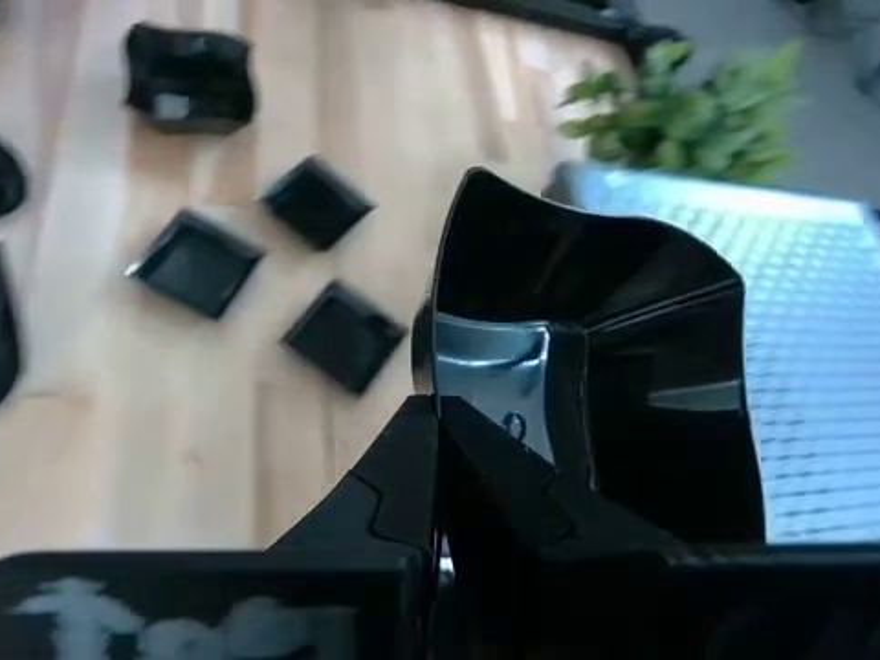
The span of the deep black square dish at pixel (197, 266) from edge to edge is 6.1 cm.
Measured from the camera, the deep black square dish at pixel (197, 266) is 37.7 cm away.
